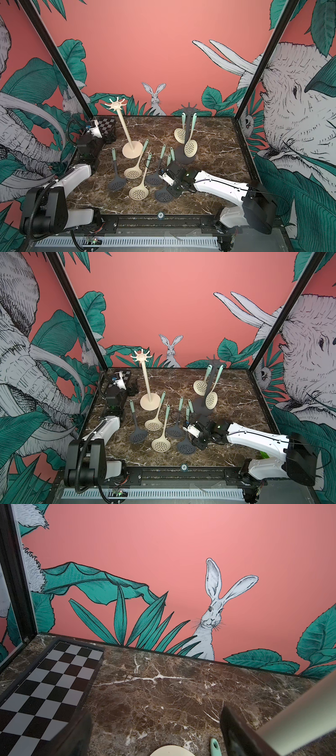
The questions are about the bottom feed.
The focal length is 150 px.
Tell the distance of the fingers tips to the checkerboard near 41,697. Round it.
27 centimetres
